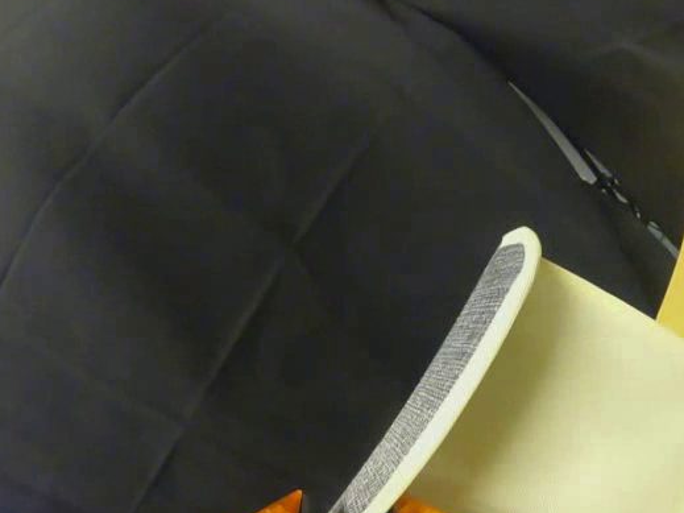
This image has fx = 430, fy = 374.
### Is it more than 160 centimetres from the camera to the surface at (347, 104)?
no

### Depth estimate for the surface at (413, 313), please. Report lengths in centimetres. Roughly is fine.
around 73 centimetres

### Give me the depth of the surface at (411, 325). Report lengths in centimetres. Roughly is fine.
around 73 centimetres

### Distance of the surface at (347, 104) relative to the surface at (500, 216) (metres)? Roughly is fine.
around 0.36 metres

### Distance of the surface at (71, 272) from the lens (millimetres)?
around 582 millimetres

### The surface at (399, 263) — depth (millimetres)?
around 736 millimetres

